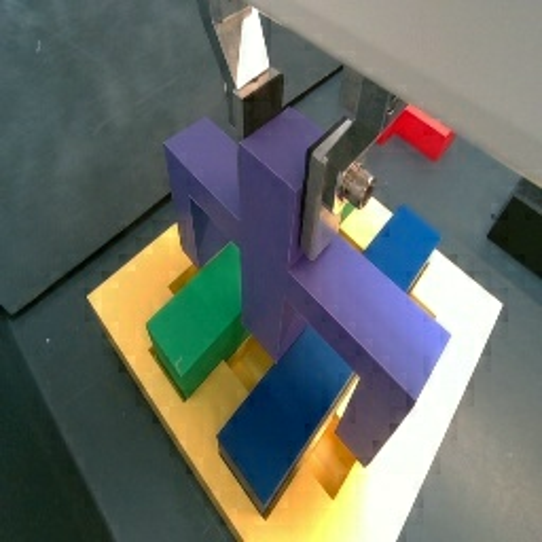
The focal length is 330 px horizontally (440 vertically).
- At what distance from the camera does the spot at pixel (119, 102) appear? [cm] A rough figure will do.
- 33 centimeters
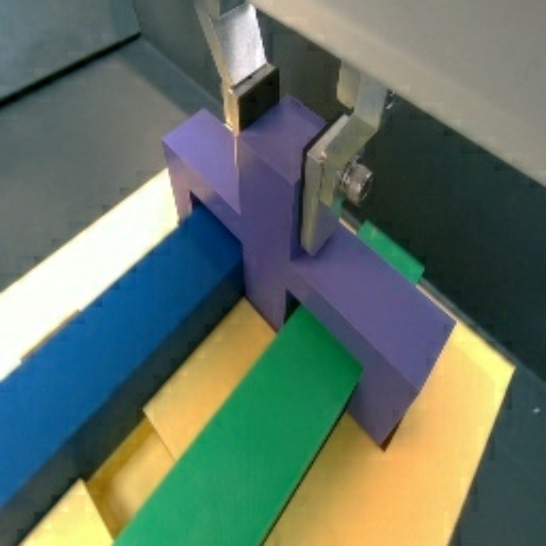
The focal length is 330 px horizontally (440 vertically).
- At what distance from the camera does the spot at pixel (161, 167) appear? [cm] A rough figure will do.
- 32 centimeters
